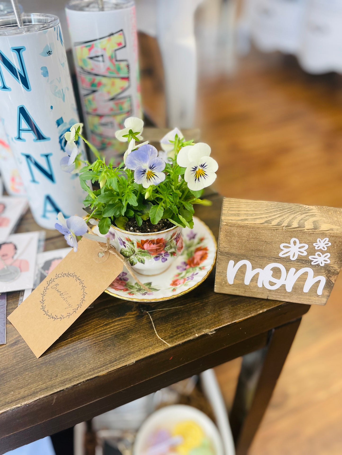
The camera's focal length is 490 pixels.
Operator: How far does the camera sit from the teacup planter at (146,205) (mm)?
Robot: 382 millimeters
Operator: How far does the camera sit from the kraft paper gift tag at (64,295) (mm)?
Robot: 397 millimeters
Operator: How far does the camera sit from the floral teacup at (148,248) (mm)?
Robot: 396 millimeters
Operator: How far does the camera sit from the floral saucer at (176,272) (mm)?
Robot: 435 millimeters
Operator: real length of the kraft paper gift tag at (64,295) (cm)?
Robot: 9.9 centimeters
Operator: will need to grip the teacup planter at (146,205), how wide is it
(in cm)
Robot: 12.8 centimeters
